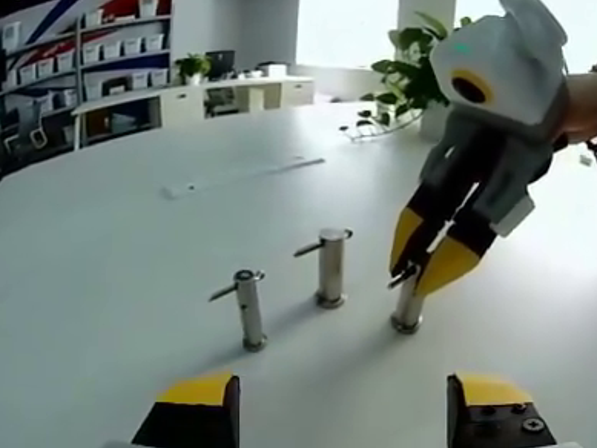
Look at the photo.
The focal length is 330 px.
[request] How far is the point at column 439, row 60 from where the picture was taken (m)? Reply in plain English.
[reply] Relative to the camera, the point at column 439, row 60 sits at a depth of 0.154 m.
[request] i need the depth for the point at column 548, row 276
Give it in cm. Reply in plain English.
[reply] The point at column 548, row 276 lies at roughly 27.7 cm from the camera.
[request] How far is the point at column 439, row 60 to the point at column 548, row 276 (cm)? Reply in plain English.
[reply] The Euclidean distance from the point at column 439, row 60 to the point at column 548, row 276 measures 27.6 cm.
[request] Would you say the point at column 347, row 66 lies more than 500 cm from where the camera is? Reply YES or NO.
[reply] NO
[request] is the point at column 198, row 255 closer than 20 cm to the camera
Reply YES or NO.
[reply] NO
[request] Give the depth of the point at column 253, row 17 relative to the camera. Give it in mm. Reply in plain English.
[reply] The point at column 253, row 17 is at a depth of 4960 mm.
